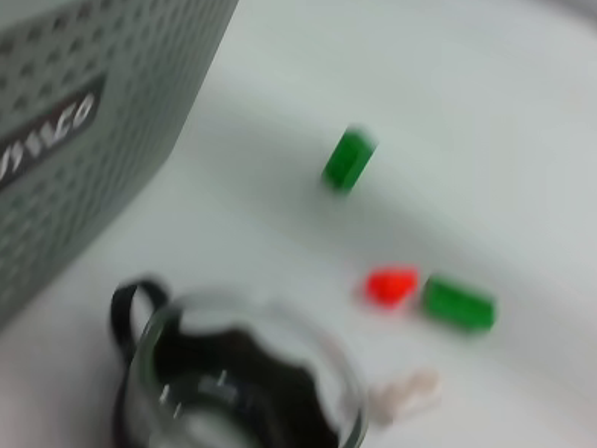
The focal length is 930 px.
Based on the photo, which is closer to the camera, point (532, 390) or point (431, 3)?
point (532, 390)

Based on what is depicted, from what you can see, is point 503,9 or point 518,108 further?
point 503,9

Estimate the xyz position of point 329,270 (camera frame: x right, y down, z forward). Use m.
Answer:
(0.014, 0.021, 0.414)

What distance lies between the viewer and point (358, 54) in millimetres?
590

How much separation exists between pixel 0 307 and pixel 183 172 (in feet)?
0.481

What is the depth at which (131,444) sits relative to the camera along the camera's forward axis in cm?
28.5

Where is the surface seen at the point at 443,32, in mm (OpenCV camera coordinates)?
(103, -136, 666)

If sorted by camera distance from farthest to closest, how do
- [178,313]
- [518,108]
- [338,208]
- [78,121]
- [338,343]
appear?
[518,108] > [338,208] > [338,343] > [178,313] > [78,121]

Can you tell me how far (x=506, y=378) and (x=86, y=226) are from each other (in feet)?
0.633

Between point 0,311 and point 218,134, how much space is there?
7.35 inches

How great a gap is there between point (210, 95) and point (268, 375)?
199 millimetres

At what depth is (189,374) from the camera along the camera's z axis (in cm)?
33.0

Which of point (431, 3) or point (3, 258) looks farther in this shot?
point (431, 3)

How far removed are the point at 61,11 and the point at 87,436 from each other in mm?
146

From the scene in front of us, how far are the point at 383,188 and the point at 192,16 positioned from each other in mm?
195

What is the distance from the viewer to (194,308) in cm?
34.9

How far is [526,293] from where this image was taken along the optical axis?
46.2 centimetres

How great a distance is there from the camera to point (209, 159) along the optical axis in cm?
44.2

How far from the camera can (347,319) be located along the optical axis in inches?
15.58

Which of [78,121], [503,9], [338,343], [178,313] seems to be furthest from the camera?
[503,9]

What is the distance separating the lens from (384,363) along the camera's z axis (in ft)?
1.260

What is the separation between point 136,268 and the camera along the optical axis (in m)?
0.366

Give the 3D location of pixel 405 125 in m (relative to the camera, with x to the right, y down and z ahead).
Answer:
(0.062, -0.057, 0.542)
